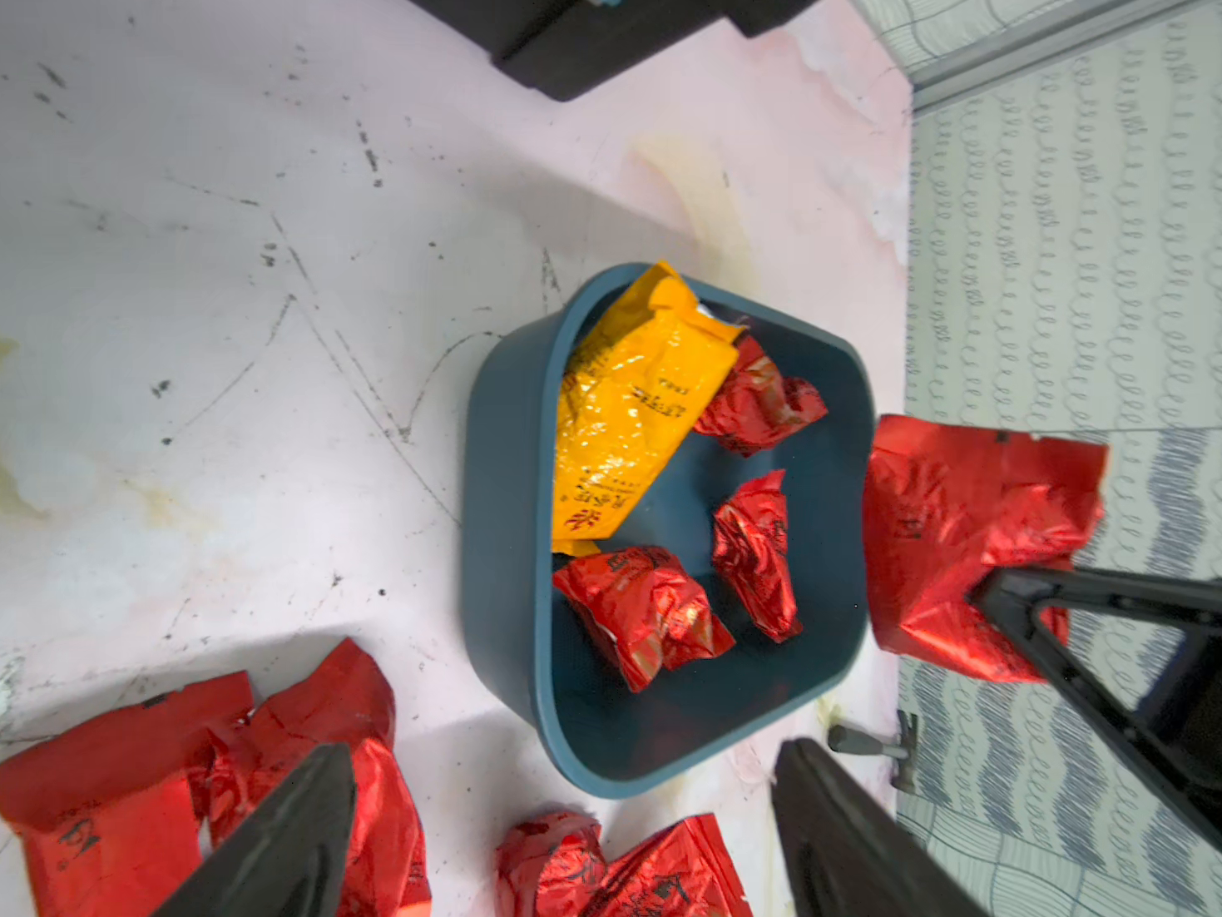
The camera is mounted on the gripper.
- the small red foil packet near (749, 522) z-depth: 299 millimetres
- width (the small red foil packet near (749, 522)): 39 millimetres
